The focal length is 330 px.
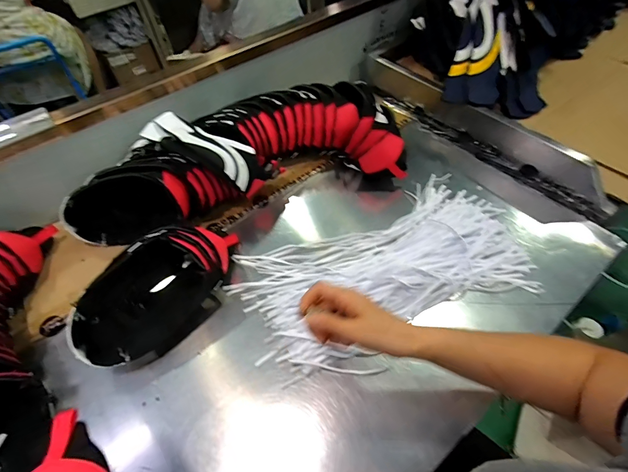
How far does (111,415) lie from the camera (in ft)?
1.474

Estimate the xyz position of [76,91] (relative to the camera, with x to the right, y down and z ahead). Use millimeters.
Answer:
(-1374, -836, 1898)

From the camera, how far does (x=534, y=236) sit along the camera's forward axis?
57.6 cm

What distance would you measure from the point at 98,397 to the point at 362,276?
421mm

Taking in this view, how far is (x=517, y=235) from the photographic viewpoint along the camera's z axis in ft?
1.921

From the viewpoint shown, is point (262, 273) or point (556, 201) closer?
point (262, 273)

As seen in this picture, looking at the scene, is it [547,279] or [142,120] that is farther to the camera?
[142,120]

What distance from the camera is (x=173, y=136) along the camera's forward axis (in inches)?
21.40

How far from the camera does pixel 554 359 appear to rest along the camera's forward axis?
1.096 ft

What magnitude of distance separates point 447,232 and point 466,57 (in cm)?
41.0

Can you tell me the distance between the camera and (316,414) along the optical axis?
17.37 inches

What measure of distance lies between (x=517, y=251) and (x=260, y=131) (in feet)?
1.708

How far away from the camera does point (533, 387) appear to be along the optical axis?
1.117ft

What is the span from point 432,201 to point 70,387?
680 millimetres

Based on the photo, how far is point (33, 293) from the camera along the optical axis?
0.561m

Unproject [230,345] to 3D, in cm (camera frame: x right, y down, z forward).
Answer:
(-12.6, 16.7, 49.7)

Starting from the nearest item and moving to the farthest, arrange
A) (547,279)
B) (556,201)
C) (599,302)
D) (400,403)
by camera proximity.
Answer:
(400,403) < (547,279) < (556,201) < (599,302)

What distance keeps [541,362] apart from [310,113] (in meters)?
0.562

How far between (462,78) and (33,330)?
0.933 metres

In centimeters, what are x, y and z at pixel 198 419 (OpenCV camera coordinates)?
(-15.7, 24.8, 44.4)

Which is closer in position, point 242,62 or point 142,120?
point 142,120

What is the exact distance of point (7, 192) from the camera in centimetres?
60.6

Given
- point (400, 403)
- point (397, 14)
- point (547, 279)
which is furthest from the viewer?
point (397, 14)
